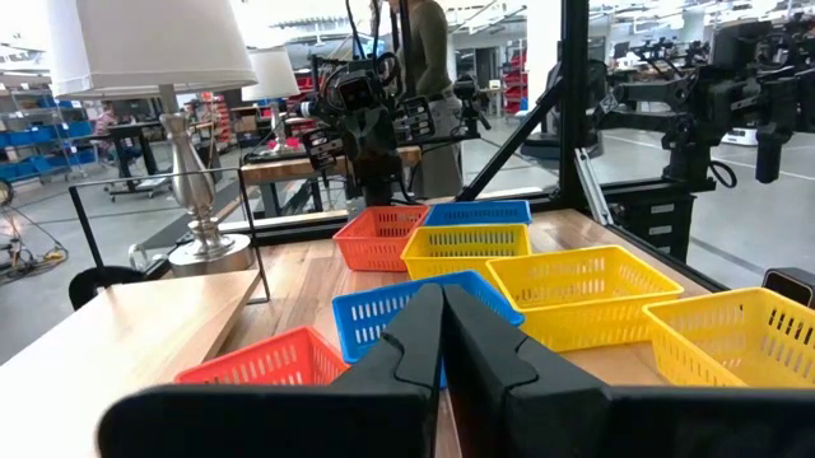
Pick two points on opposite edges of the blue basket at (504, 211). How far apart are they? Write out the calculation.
True span: about 16.6 cm
Opposite edges: (428, 215), (530, 211)
Span in pixels = sqrt((530 - 428)^2 + (215 - 211)^2) = 102 px
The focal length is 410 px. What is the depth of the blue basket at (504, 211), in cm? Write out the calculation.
Depth = focal length * true span / span in pixels = 410 * 16.6 / 102 = 66.7 cm
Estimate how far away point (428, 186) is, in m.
0.740
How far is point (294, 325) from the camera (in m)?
0.492
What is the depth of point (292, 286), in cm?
59.4
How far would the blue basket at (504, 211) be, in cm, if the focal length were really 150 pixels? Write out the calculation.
Depth = focal length * true span / span in pixels = 150 * 16.6 / 102 = 24.4 cm
